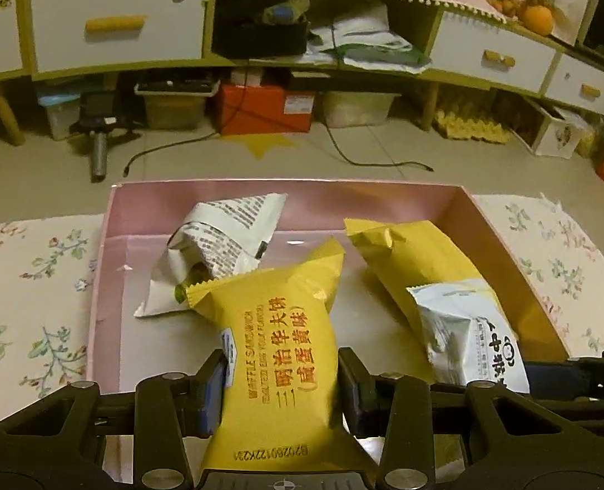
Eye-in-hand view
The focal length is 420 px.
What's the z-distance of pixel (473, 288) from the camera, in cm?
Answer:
19.0 cm
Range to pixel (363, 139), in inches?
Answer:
40.8 in
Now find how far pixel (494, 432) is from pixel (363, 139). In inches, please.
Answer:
40.3 in
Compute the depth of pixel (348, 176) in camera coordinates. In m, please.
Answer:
0.917 m
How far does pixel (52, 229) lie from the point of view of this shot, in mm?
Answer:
255 mm
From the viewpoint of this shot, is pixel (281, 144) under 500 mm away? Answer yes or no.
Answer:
No
